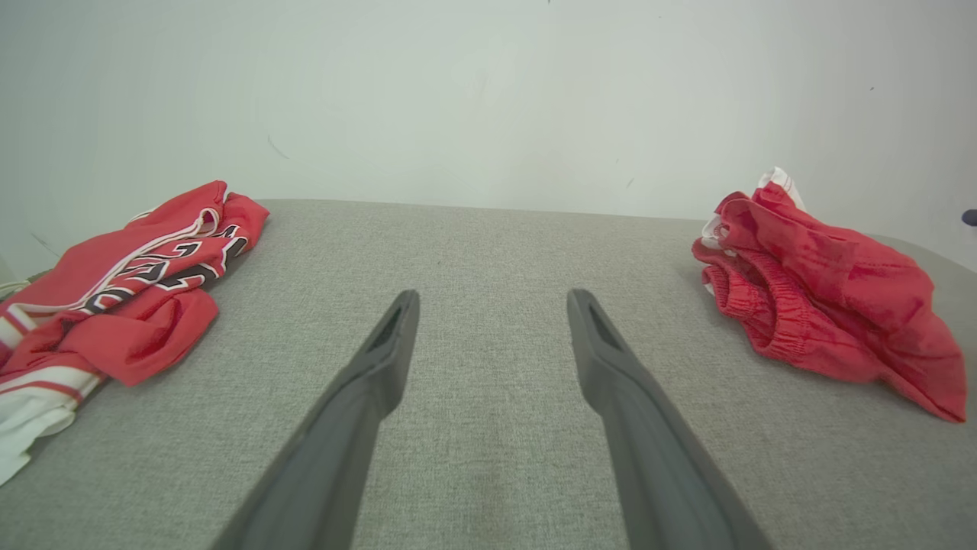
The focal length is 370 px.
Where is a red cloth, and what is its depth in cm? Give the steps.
Pixel: (826, 295)
Edge pixels: (808, 369), (878, 242)
Size in the image = √((878 - 808)² + (369 - 242)²) = 145 px
Real size ≈ 8.5 cm
Depth = focal length · real size / size in the image = 370 · 8.5 / 145 = 21.7 cm
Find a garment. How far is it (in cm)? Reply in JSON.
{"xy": [110, 318], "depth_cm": 18.8}
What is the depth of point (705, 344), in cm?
23.9
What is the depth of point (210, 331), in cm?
21.8
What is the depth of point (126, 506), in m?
0.140
